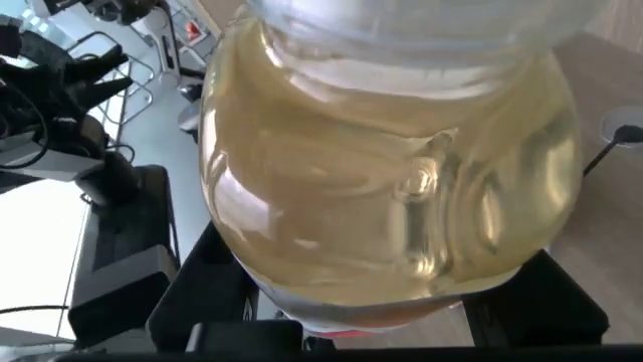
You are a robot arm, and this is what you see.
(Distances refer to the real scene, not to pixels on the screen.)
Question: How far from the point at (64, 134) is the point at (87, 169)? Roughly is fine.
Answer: 6 cm

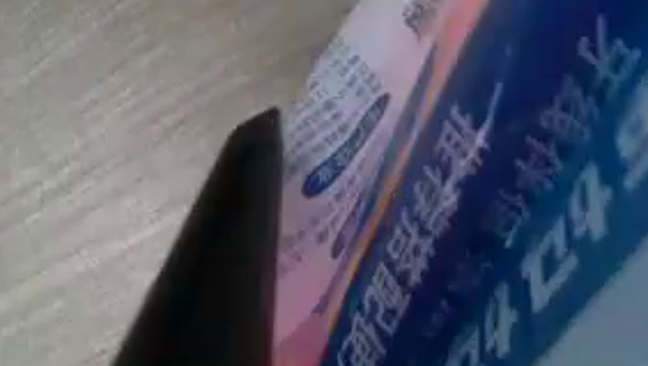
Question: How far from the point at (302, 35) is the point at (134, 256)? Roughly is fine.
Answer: 8 cm

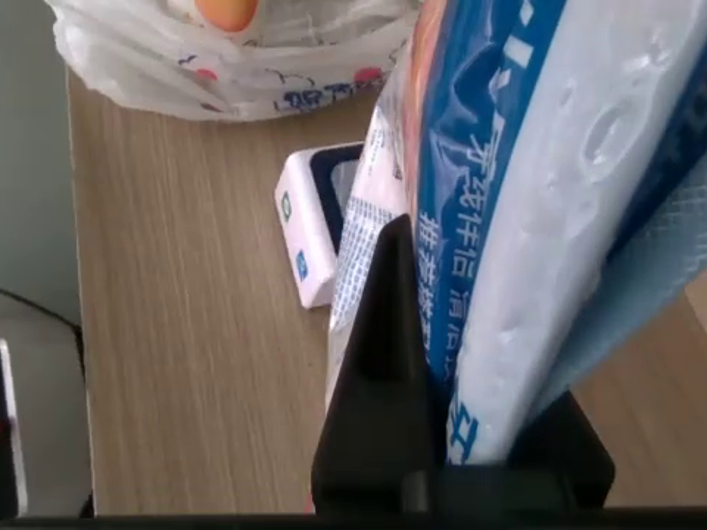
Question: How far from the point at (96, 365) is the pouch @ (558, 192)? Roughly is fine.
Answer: 30 cm

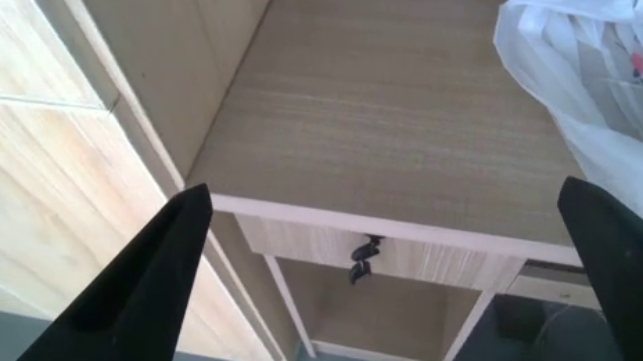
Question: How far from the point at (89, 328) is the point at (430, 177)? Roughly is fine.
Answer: 34 cm

